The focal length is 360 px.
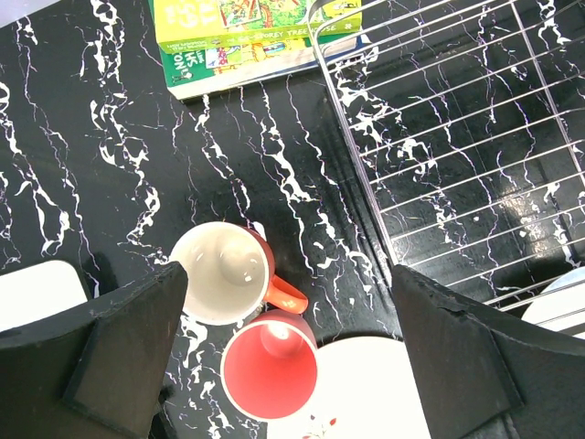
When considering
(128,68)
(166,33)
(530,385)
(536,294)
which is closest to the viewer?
(530,385)

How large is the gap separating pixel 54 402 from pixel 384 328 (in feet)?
1.133

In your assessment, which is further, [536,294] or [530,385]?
[536,294]

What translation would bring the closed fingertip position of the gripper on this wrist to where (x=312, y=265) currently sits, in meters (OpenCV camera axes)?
(0.021, 0.026, 0.231)

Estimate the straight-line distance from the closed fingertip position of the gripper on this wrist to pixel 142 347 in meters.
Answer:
0.065

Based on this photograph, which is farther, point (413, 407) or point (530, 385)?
point (413, 407)

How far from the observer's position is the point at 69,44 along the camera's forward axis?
0.409 meters

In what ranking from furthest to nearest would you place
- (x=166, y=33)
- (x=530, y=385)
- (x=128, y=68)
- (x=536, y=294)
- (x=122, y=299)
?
1. (x=128, y=68)
2. (x=536, y=294)
3. (x=166, y=33)
4. (x=122, y=299)
5. (x=530, y=385)

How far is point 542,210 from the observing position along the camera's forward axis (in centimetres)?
36.4

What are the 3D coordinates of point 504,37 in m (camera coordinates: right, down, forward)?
(0.222, -0.196, 0.373)

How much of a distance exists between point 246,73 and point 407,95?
0.172m

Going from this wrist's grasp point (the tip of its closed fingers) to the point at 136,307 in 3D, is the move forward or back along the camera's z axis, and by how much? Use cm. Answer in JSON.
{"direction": "back", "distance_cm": 5.0}

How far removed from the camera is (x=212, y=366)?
1.259 feet

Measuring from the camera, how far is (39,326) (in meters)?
0.076

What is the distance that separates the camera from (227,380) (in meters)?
0.278

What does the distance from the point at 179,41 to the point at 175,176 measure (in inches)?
5.38

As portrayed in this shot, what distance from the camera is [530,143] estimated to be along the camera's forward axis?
0.368 meters

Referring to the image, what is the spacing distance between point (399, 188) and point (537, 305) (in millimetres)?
171

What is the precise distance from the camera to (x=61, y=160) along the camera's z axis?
405 mm

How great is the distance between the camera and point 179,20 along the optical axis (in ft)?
1.109

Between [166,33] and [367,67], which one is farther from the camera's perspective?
[367,67]

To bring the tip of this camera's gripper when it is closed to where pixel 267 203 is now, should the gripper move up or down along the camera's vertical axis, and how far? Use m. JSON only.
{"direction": "up", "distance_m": 0.040}

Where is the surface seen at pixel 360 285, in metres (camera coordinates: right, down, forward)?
(0.070, 0.066, 0.375)

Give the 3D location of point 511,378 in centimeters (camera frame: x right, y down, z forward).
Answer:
(4.3, 3.1, 7.0)

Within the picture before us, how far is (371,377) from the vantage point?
0.366 m

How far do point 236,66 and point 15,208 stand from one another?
30.4 cm

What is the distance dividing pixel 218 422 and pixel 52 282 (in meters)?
0.226
